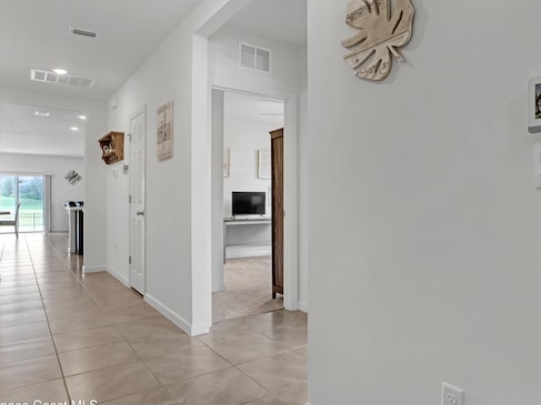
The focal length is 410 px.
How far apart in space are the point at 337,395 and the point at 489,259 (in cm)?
99

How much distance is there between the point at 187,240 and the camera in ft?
11.0

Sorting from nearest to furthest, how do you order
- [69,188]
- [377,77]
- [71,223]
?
[377,77] → [71,223] → [69,188]

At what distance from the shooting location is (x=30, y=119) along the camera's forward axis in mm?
7821

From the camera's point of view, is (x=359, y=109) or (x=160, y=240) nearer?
(x=359, y=109)

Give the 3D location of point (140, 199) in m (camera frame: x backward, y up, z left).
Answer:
(-4.64, 0.04, 1.43)

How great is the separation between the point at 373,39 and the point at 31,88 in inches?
215

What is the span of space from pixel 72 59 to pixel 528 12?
4495 millimetres

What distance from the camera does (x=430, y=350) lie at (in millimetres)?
1372

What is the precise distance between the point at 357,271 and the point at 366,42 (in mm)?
936

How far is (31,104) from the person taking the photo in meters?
5.78

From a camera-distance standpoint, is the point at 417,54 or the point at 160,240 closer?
the point at 417,54

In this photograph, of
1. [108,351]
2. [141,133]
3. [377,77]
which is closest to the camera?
[377,77]

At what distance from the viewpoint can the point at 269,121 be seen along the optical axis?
748cm

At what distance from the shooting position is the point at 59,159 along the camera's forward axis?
45.5 feet

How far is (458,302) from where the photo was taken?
127 cm

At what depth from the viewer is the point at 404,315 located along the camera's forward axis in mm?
1464

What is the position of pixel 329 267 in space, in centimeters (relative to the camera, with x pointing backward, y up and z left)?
(-185, -30, -27)

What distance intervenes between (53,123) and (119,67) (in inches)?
172

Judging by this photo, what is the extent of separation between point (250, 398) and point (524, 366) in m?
1.50

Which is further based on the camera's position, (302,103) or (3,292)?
(3,292)

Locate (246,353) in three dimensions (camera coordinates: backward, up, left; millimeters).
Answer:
(-2853, -1036, 162)

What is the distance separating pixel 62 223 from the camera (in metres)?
14.1
